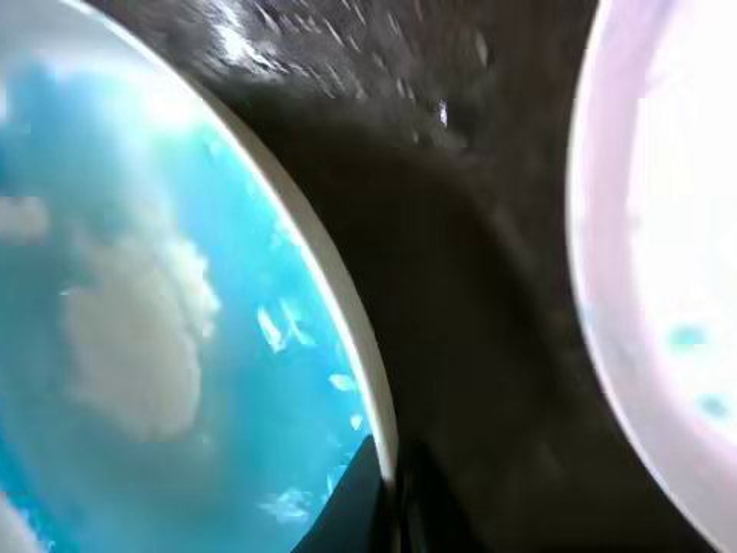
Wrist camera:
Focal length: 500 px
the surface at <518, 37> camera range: 97 mm
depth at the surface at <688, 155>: 87 mm
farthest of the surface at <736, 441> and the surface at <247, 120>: the surface at <247, 120>
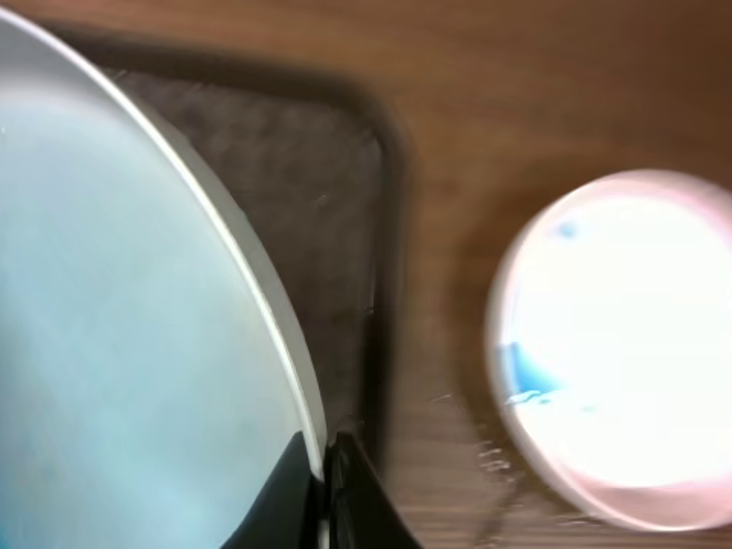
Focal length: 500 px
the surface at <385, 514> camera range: 63 mm
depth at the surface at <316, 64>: 282 mm
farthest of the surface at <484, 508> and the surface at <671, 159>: the surface at <671, 159>
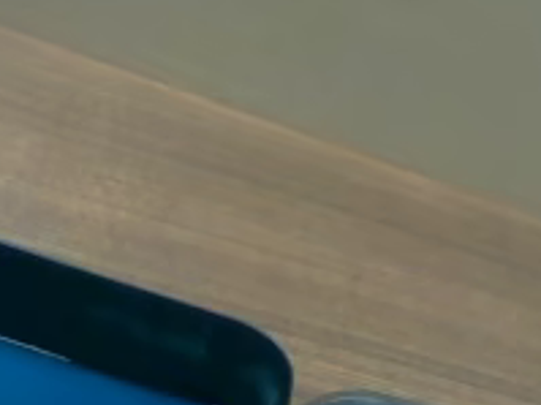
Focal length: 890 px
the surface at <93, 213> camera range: 455 mm
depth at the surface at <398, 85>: 601 mm
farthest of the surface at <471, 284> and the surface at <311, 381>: the surface at <471, 284>
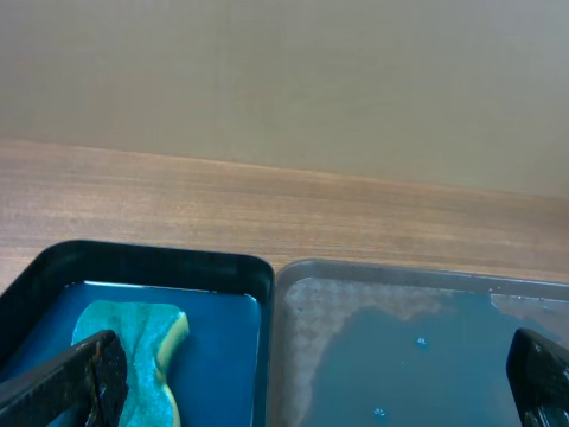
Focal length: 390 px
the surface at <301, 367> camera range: 294 mm
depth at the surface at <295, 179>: 590 mm
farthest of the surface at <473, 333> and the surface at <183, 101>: the surface at <183, 101>
